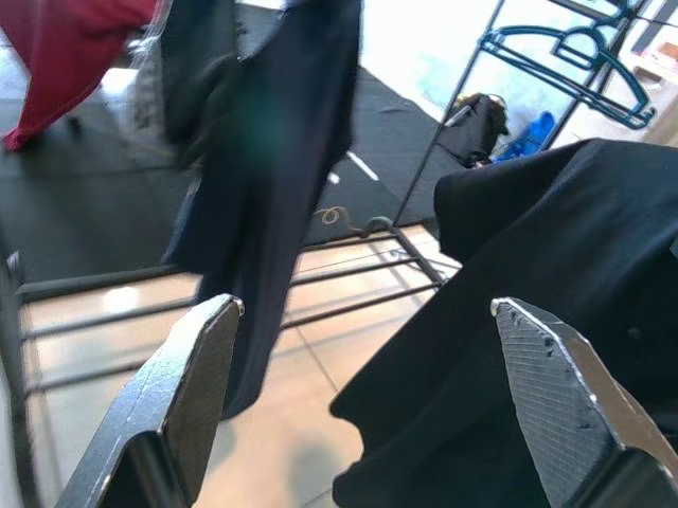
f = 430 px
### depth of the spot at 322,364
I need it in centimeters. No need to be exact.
Approximately 105 cm.

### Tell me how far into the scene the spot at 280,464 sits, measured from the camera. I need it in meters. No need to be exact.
Approximately 0.84 m.

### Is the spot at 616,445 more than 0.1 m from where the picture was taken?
Nope.

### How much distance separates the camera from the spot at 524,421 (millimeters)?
Approximately 95 mm.

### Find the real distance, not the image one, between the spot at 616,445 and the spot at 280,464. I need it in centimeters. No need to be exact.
Approximately 88 cm.

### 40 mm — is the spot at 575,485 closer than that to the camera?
Nope.

